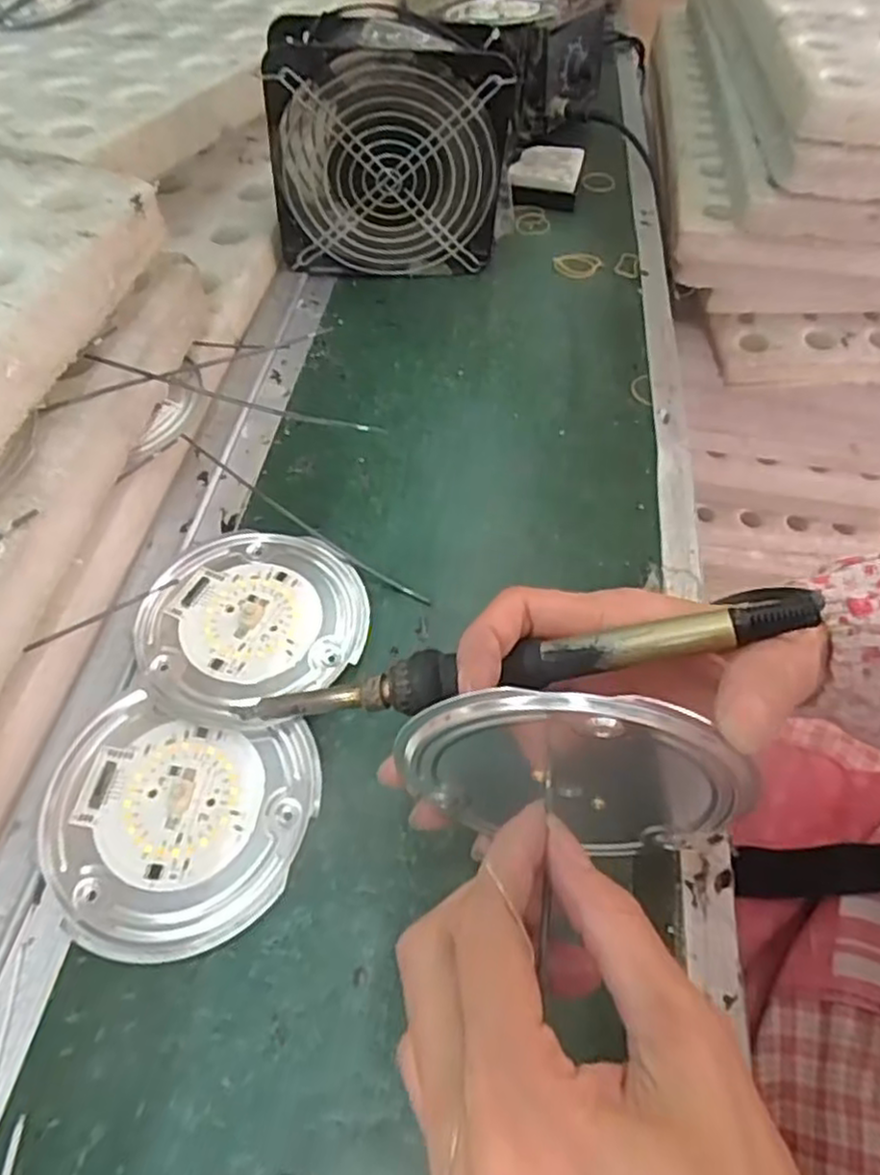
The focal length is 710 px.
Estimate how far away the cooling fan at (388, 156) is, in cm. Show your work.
Endpoints: (388, 4), (388, 278)
True size: about 18.4 cm
Size in the image = 278 - 4 = 274 px
Depth = focal length * true size / size in the image = 710 * 18.4 / 274 = 47.7 cm
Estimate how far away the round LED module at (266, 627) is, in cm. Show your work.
Endpoints: (132, 627), (370, 627)
True size: about 11.3 cm
Size in the image = 370 - 132 = 238 px
Depth = focal length * true size / size in the image = 710 * 11.3 / 238 = 33.7 cm
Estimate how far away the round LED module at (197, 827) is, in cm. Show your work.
Endpoints: (40, 813), (318, 813)
True size: about 10.9 cm
Size in the image = 318 - 40 = 278 px
Depth = focal length * true size / size in the image = 710 * 10.9 / 278 = 27.8 cm
